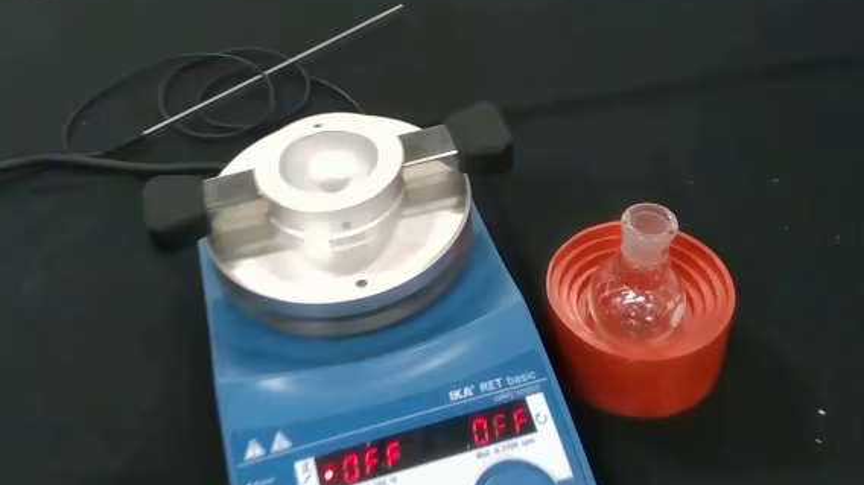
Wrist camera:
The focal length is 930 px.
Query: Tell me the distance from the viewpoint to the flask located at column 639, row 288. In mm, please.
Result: Close to 469 mm.
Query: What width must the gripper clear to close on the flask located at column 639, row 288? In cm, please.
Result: That'd be about 4 cm.
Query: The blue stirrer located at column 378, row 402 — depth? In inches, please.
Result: 17 in.
